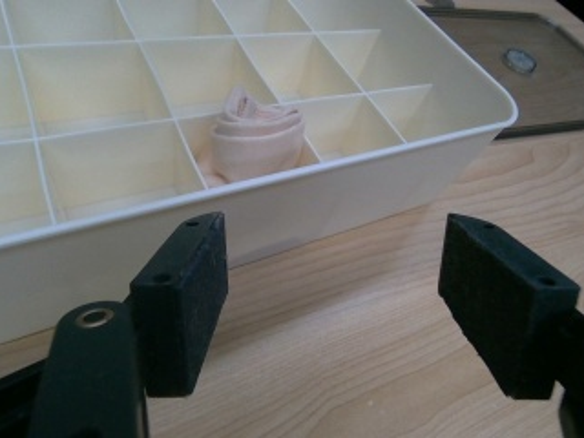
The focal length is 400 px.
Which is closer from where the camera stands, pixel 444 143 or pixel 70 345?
pixel 70 345

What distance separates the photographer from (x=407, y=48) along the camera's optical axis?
0.27 meters

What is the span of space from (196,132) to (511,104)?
0.17m

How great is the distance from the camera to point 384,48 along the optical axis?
28.7 cm

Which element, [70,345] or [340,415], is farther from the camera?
[340,415]

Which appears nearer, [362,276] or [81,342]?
[81,342]

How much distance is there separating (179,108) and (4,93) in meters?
0.09

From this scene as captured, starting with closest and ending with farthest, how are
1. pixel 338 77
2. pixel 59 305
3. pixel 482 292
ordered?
pixel 482 292
pixel 59 305
pixel 338 77

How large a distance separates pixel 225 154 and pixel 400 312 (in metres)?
0.12

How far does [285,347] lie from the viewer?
0.19 meters

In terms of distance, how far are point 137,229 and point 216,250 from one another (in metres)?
0.05

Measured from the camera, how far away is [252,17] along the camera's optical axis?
0.30 metres

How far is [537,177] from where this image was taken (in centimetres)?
31.3

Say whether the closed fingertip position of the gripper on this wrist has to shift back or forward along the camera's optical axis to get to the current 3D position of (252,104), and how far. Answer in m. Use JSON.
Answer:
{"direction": "forward", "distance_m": 0.069}

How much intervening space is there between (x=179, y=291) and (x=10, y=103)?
0.20m

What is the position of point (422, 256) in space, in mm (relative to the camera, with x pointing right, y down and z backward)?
(79, 23, -238)

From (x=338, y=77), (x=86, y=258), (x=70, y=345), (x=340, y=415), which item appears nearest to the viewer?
(x=70, y=345)

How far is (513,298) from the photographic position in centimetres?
7.3

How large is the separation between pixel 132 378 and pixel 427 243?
0.715 ft

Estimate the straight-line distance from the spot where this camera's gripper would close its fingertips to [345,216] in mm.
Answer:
97

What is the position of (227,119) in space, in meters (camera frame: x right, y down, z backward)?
(-0.028, -0.044, -0.174)

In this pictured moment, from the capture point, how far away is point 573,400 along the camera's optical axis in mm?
65

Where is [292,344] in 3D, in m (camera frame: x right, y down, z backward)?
(0.000, 0.060, -0.189)

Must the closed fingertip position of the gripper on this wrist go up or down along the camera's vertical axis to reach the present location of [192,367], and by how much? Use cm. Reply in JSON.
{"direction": "down", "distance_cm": 2.1}

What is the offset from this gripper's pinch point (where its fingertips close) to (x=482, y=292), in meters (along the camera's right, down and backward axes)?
(0.029, 0.009, 0.029)

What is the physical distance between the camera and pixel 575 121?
0.38 metres

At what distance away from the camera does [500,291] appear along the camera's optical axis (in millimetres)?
77
